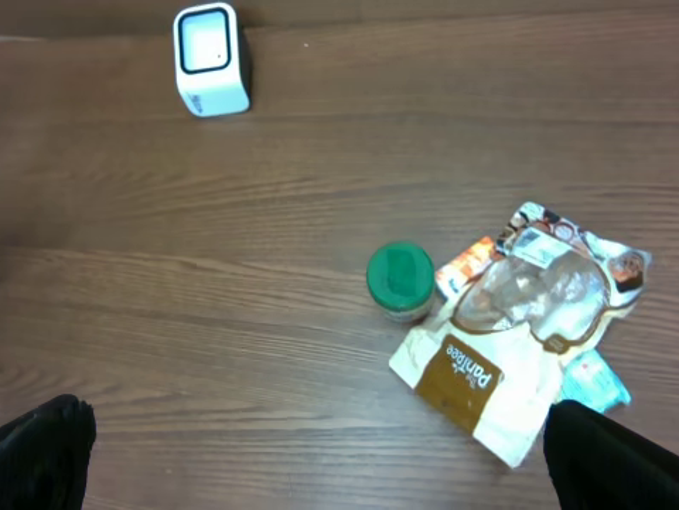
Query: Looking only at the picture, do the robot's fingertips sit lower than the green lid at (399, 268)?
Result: Yes.
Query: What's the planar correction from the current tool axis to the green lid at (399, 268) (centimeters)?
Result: Right: 6.6 centimeters; down: 12.5 centimeters.
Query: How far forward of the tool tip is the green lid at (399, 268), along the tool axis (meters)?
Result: 0.323 meters.
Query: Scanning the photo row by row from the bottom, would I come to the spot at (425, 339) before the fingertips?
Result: No.
